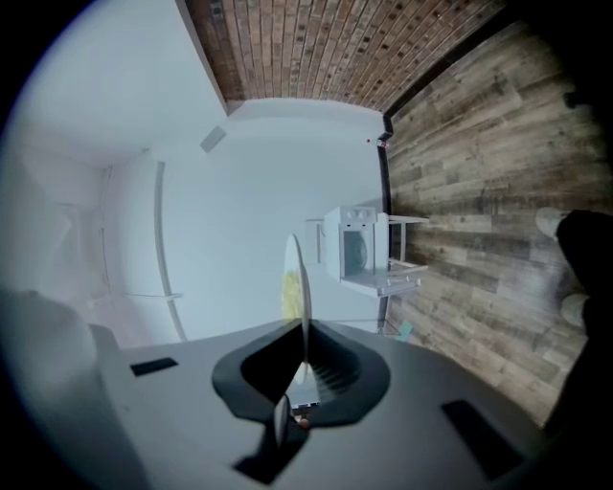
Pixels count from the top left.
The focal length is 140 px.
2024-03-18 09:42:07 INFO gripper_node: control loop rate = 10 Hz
Q1. Give me the range from the camera to point (x=250, y=154).
A1. 39.2 in or so.

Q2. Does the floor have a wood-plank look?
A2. Yes, it does.

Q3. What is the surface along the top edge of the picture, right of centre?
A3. It is a wall of reddish-brown brick.

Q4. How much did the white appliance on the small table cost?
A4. The photo can't show its price.

Q5. I need to know which of point (x=280, y=122) and point (x=387, y=167) is farther from the camera.
A5. Point (x=387, y=167) is more distant.

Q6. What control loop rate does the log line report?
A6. 10 Hz

Q7. What's the depth of the white microwave at (x=356, y=248) in this frame?
A7. The camera is 39.1 in from the white microwave at (x=356, y=248).

